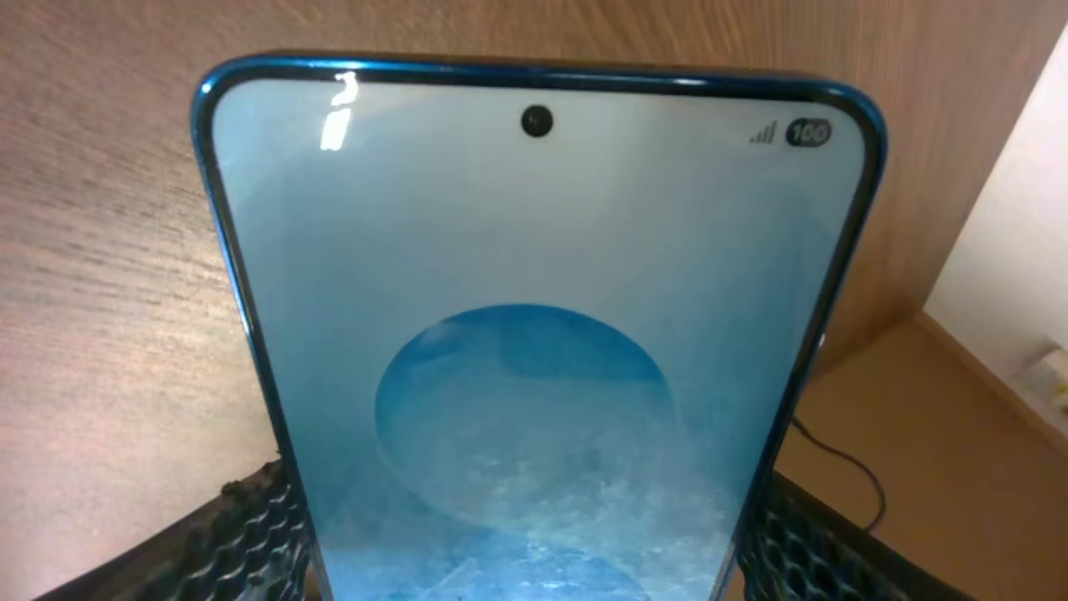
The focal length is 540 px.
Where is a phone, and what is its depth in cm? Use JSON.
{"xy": [539, 244], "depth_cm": 6.4}
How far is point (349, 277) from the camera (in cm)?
6.7
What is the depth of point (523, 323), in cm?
7.0
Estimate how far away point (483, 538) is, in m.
0.088
